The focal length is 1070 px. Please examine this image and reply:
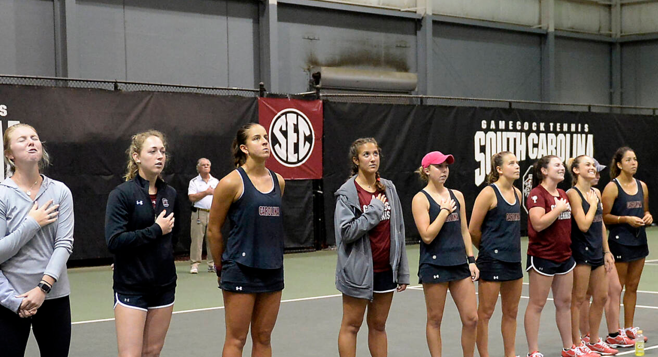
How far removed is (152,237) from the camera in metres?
5.72

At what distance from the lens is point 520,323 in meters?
10.6

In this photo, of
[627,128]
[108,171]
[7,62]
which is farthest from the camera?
[627,128]

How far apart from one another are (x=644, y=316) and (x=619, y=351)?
2.25 m

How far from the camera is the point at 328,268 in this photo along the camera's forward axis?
16519 millimetres

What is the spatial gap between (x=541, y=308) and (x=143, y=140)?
3.80 metres

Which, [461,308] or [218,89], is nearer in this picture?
[461,308]

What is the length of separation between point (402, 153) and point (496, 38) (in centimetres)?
1098

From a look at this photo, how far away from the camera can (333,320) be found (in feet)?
35.6

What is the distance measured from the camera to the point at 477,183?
21.2m

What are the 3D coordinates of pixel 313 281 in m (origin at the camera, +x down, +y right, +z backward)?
(1.42, -0.21, -14.65)

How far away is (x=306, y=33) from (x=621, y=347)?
692 inches

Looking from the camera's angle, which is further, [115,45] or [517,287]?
[115,45]

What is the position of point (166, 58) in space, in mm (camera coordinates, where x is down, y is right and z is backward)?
(-2611, -3541, -23336)

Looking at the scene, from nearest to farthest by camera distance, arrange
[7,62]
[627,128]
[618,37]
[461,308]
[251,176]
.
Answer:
[251,176] → [461,308] → [7,62] → [627,128] → [618,37]

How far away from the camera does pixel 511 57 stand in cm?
3101

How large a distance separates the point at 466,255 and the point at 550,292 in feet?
22.5

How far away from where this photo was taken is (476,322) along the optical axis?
306 inches

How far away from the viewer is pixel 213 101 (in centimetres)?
1824

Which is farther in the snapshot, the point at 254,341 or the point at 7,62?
the point at 7,62

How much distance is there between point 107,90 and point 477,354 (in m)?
10.5

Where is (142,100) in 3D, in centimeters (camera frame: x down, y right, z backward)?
(-126, -302, -1734)

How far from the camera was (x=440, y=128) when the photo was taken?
21.2 meters
